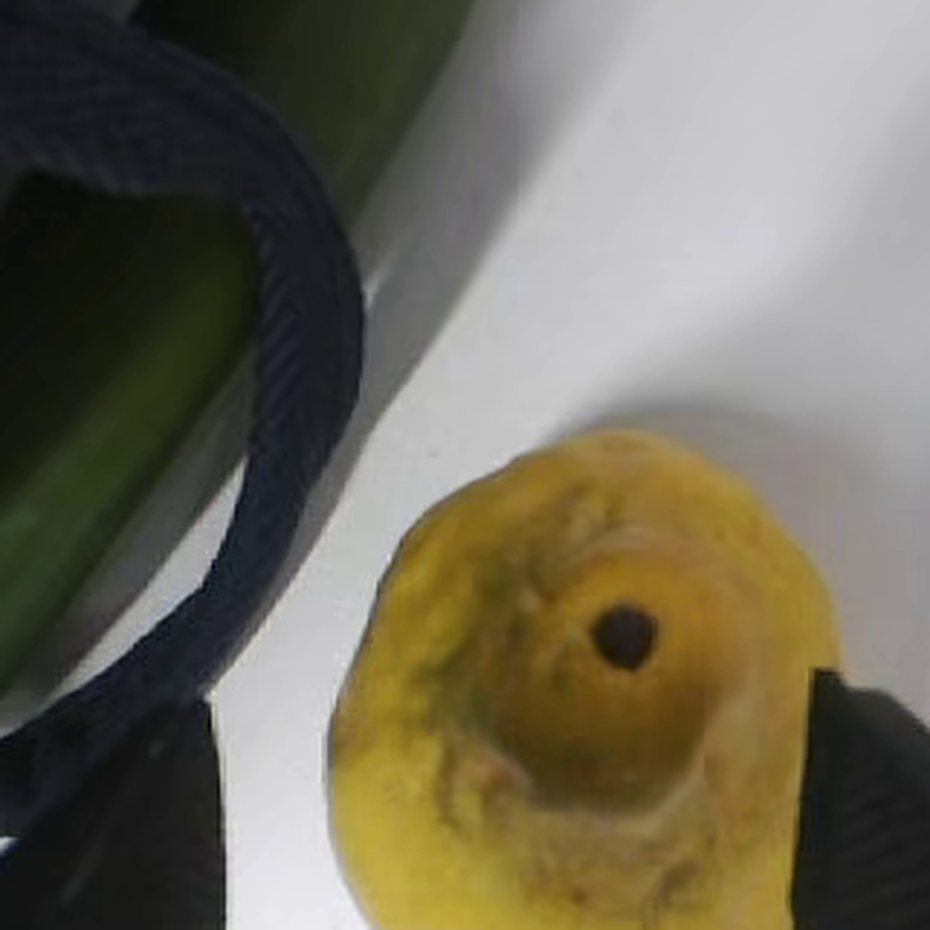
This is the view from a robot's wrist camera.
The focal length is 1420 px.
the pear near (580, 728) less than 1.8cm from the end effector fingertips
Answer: Nope.
